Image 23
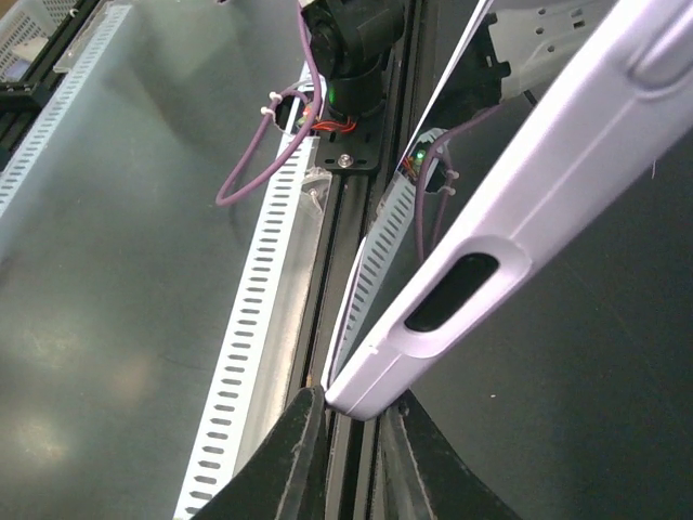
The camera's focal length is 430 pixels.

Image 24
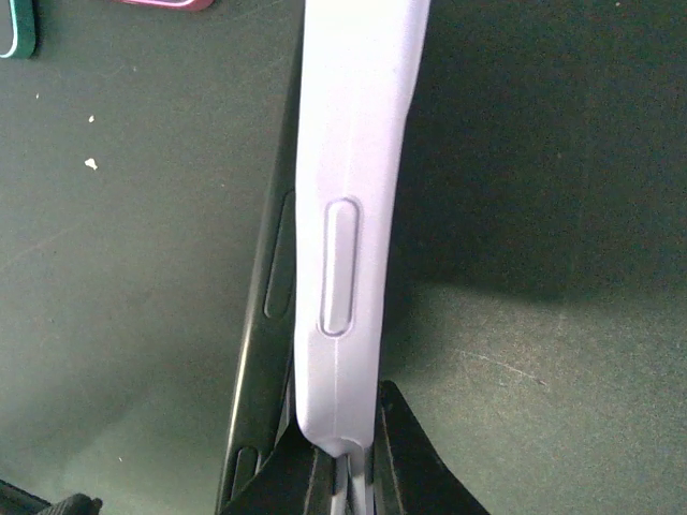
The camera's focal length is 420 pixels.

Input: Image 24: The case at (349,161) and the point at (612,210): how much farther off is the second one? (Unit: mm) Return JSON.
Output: {"estimate_mm": 50}
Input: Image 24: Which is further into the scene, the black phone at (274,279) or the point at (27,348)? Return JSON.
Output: {"estimate": "point at (27,348)"}
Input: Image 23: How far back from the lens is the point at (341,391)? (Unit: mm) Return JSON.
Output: {"estimate_mm": 80}
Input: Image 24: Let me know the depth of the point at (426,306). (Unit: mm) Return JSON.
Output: {"estimate_mm": 127}
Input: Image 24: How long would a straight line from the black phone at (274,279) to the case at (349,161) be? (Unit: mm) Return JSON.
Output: {"estimate_mm": 34}
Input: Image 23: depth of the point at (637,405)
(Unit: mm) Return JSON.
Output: {"estimate_mm": 312}
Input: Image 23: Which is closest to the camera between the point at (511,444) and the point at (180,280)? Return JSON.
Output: {"estimate": "point at (511,444)"}
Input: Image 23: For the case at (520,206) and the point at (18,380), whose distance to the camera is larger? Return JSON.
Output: {"estimate": "point at (18,380)"}
